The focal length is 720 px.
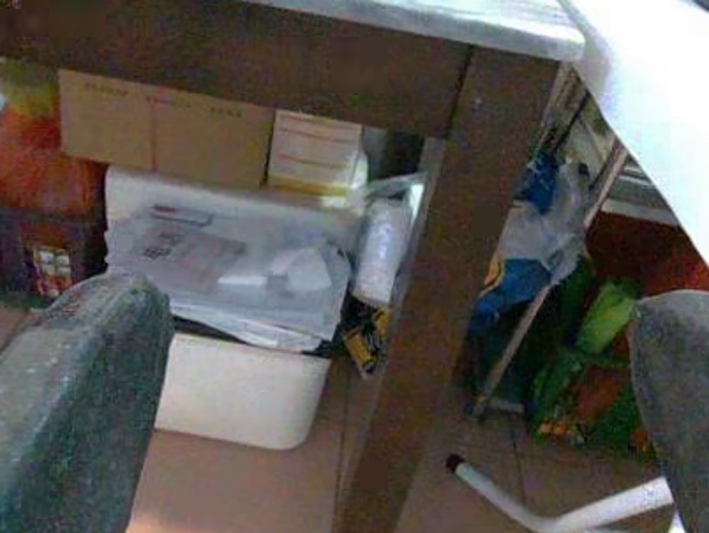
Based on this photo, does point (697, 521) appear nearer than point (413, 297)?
Yes

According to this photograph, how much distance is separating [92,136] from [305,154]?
0.326 metres

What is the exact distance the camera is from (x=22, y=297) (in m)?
1.239

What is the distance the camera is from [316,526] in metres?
1.009

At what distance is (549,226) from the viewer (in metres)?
0.948

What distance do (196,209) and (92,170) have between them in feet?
0.713

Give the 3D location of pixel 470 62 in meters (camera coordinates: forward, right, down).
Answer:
(0.514, 0.082, -0.144)

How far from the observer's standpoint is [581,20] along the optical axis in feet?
1.899

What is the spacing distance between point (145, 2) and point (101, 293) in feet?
1.498

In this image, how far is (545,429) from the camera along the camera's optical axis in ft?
3.886

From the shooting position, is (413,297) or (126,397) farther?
(413,297)

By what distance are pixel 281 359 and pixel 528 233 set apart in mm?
374

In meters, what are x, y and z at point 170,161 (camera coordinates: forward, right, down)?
(1.097, -0.284, -0.161)

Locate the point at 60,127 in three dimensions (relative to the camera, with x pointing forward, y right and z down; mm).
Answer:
(1139, -472, -222)

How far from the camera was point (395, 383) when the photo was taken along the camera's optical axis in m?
0.702

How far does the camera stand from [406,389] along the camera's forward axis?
2.313 ft

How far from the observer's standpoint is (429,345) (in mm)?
669

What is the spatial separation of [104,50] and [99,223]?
701 millimetres

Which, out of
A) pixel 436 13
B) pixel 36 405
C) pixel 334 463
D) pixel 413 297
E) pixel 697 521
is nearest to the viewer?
pixel 36 405

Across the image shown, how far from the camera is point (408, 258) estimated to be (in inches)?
26.27

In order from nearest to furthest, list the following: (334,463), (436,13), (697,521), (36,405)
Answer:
1. (36,405)
2. (697,521)
3. (436,13)
4. (334,463)

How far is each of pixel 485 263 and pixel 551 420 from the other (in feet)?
2.158

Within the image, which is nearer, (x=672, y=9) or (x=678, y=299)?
(x=678, y=299)
